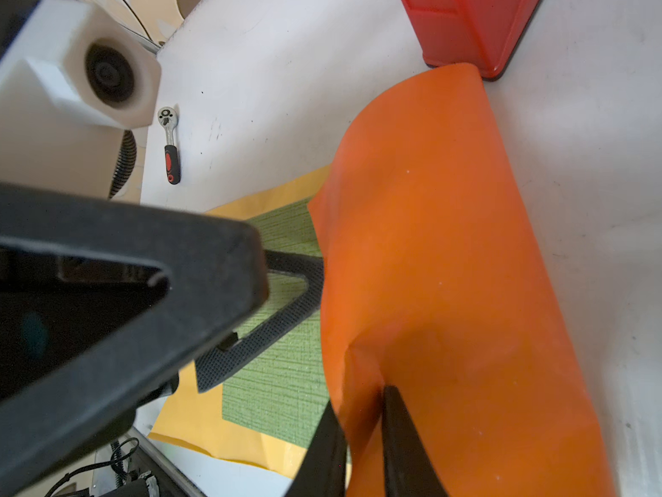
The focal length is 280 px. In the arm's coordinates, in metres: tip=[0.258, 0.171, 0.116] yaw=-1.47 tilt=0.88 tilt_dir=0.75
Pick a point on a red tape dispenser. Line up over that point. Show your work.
Red tape dispenser: at (469, 26)
Spot straight below the gripper: (460, 352)
Error right in the image ≈ 0.032 m
Error up in the image ≈ 0.164 m
Image right, in the arm's axes = (cos(yaw), sin(yaw)) = (cos(-1.47), sin(-1.47)) = (0.101, -0.995)
Image up, in the arm's axes = (-sin(yaw), cos(yaw)) = (0.995, 0.101)
Move = error right × image right + error up × image up = 0.032 × (0.101, -0.995) + 0.164 × (0.995, 0.101) = (0.166, -0.015) m
Goal = tip + move = (0.258, 0.171) + (0.166, -0.015) = (0.424, 0.156) m
Distance to move = √(0.166² + (-0.015)²) = 0.167 m
Already lined up (within 0.02 m)? 0.167 ≥ 0.02, so no
